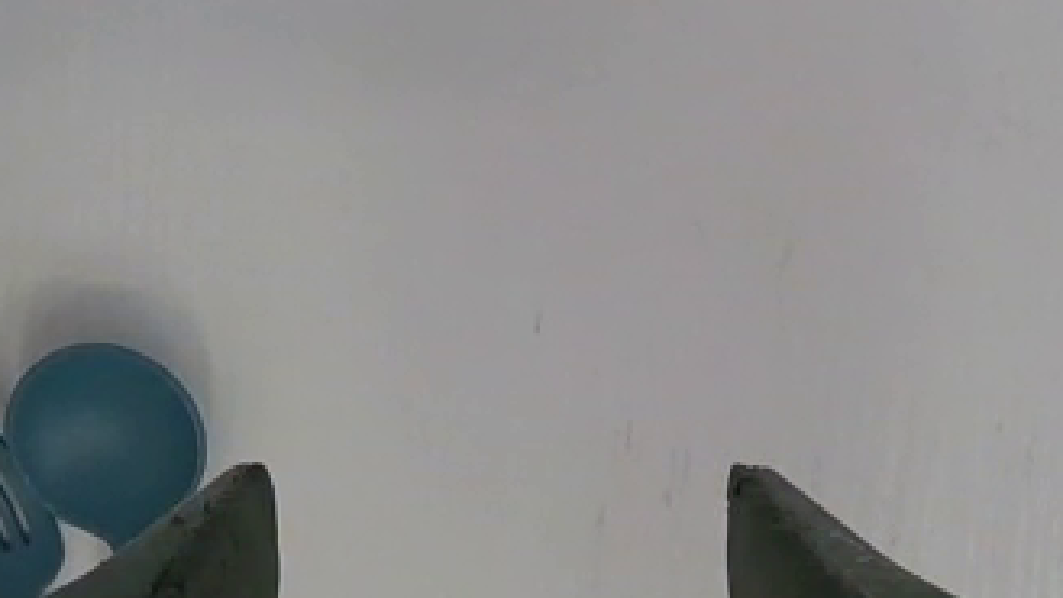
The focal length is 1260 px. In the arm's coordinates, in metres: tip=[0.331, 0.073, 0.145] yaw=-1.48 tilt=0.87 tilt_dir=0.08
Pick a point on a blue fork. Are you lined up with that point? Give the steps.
Blue fork: at (1, 528)
Where the gripper would land if lowered straight down: (503, 424)
Error right in the picture ~ -0.110 m
Error up in the picture ~ -0.021 m
Picture right, in the arm's axes = (cos(yaw), sin(yaw)) = (cos(-1.48), sin(-1.48)) = (0.091, -0.996)
Picture up, in the arm's axes = (-sin(yaw), cos(yaw)) = (0.996, 0.091)
Move = error right * picture right + error up * picture up = -0.110 * (0.091, -0.996) + (-0.021) * (0.996, 0.091) = (-0.031, 0.108) m
Target = tip + move = (0.331, 0.073) + (-0.031, 0.108) = (0.300, 0.181) m
Length of the move = sqrt((-0.031)**2 + 0.108**2) = 0.112 m
Lined up (within 0.02 m)? 0.112 >= 0.02, so no
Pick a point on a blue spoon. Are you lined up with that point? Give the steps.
Blue spoon: at (101, 425)
Where the gripper would land if lowered straight down: (503, 424)
Error right in the picture ~ -0.084 m
Error up in the picture ~ 0.003 m
Picture right, in the arm's axes = (cos(yaw), sin(yaw)) = (cos(-1.48), sin(-1.48)) = (0.091, -0.996)
Picture up, in the arm's axes = (-sin(yaw), cos(yaw)) = (0.996, 0.091)
Move = error right * picture right + error up * picture up = -0.084 * (0.091, -0.996) + 0.003 * (0.996, 0.091) = (-0.005, 0.084) m
Target = tip + move = (0.331, 0.073) + (-0.005, 0.084) = (0.326, 0.157) m
Length of the move = sqrt((-0.005)**2 + 0.084**2) = 0.084 m
Lined up (within 0.02 m)? 0.084 >= 0.02, so no
